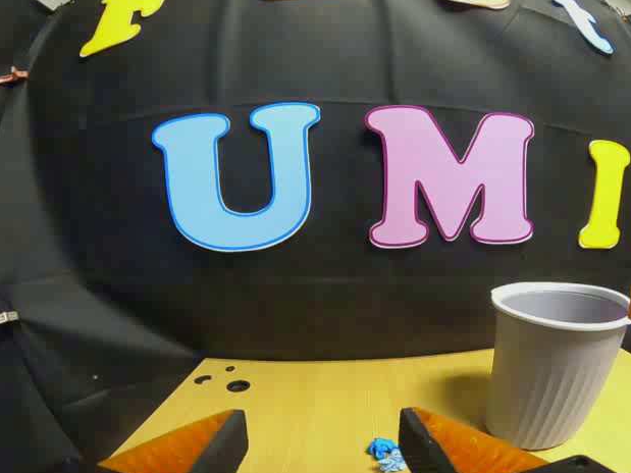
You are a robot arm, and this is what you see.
Estimate depth: the bin at (557, 363). Measure in cm. A rough figure will do.
29 centimeters
From the camera's point of view, which is nearer: the surface at (556, 306) or the desk at (324, 393)?
the surface at (556, 306)
How far back from the lens is the surface at (277, 213) in cm? A rough figure will do.
65 centimeters
